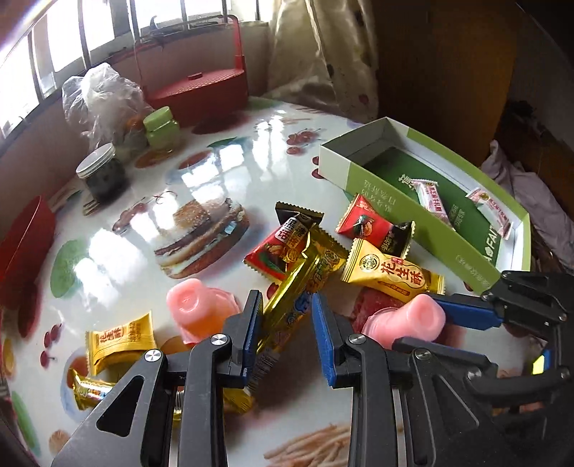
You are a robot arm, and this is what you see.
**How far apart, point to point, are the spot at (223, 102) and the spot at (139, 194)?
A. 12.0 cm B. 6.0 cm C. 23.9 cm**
C

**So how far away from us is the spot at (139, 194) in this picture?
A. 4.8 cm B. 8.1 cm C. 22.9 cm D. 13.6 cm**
C

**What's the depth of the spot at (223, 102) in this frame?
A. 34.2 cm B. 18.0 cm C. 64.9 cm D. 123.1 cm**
A

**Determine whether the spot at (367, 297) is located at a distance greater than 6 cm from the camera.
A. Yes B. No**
A

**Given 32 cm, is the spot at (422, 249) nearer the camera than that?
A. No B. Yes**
B

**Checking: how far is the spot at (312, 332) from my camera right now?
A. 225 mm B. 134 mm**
B

